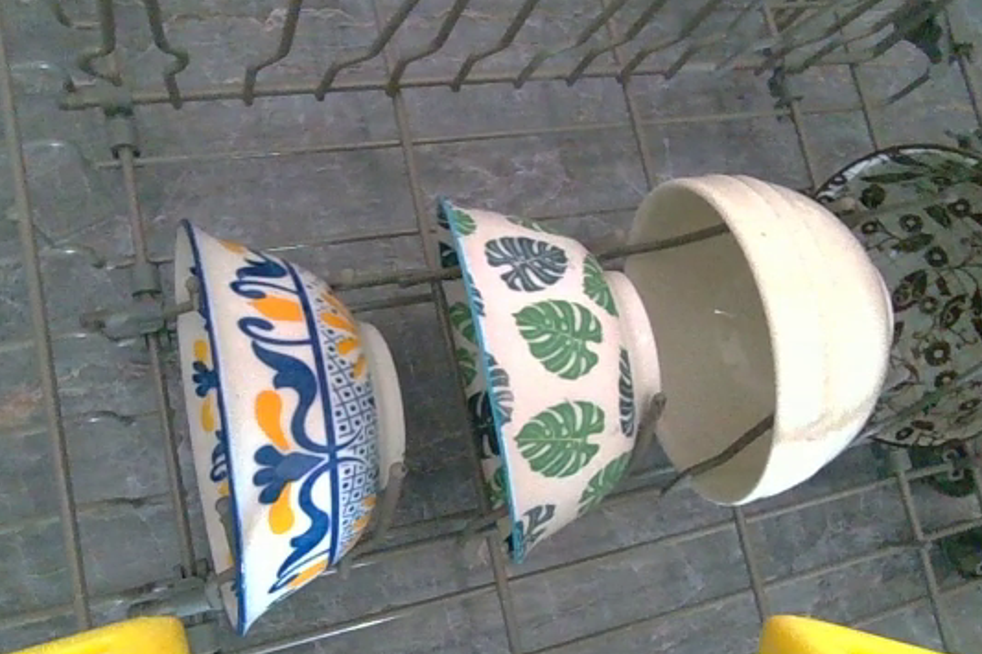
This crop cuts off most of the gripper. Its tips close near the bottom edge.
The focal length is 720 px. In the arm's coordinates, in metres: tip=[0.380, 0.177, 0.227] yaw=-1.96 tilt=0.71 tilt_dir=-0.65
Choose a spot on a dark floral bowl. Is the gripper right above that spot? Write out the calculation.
Dark floral bowl: pixel (957, 231)
Going straight down, the gripper lands at: (362, 579)
Offset right in the picture ≈ 0.235 m
Offset up in the picture ≈ 0.141 m
Picture right, in the arm's axes = (cos(yaw), sin(yaw)) = (cos(-1.96), sin(-1.96)) = (-0.379, -0.925)
Picture up, in the arm's axes = (-sin(yaw), cos(yaw)) = (0.925, -0.379)
Move = offset right · picture right + offset up · picture up = 0.235 · (-0.379, -0.925) + 0.141 · (0.925, -0.379) = (0.041, -0.271) m
New position = tip + move = (0.380, 0.177) + (0.041, -0.271) = (0.421, -0.094) m
Length of the move = √(0.041² + (-0.271)²) = 0.274 m
Lined up (within 0.02 m)? 0.274 ≥ 0.02, so no
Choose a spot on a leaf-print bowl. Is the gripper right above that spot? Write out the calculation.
Leaf-print bowl: pixel (557, 350)
Going straight down, the gripper lands at: (362, 579)
Offset right in the picture ≈ 0.041 m
Offset up in the picture ≈ 0.064 m
Picture right, in the arm's axes = (cos(yaw), sin(yaw)) = (cos(-1.96), sin(-1.96)) = (-0.379, -0.925)
Picture up, in the arm's axes = (-sin(yaw), cos(yaw)) = (0.925, -0.379)
Move = offset right · picture right + offset up · picture up = 0.041 · (-0.379, -0.925) + 0.064 · (0.925, -0.379) = (0.044, -0.062) m
New position = tip + move = (0.380, 0.177) + (0.044, -0.062) = (0.424, 0.115) m
Length of the move = √(0.044² + (-0.062)²) = 0.076 m
Lined up (within 0.02 m)? 0.076 ≥ 0.02, so no
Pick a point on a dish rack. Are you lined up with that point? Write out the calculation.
Dish rack: pixel (78, 100)
Going straight down, the gripper lands at: (362, 579)
Offset right in the picture ≈ -0.115 m
Offset up in the picture ≈ 0.174 m
Picture right, in the arm's axes = (cos(yaw), sin(yaw)) = (cos(-1.96), sin(-1.96)) = (-0.379, -0.925)
Picture up, in the arm's axes = (-sin(yaw), cos(yaw)) = (0.925, -0.379)
Move = offset right · picture right + offset up · picture up = -0.115 · (-0.379, -0.925) + 0.174 · (0.925, -0.379) = (0.205, 0.040) m
New position = tip + move = (0.380, 0.177) + (0.205, 0.040) = (0.585, 0.217) m
Length of the move = √(0.205² + 0.040²) = 0.209 m
Lined up (within 0.02 m)? 0.209 ≥ 0.02, so no
